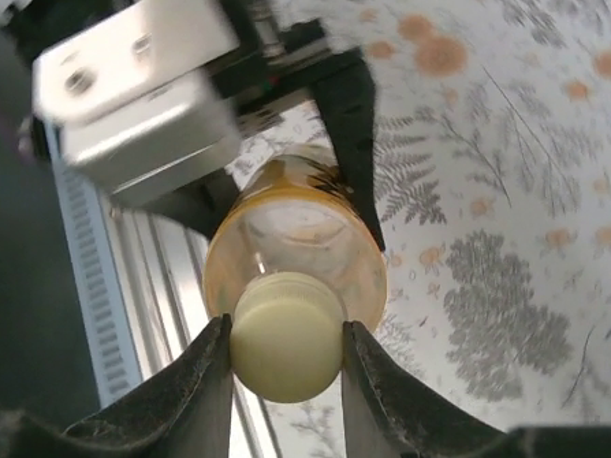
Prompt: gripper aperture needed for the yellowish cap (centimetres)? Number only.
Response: 2.7

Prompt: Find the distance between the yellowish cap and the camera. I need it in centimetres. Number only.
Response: 12.9

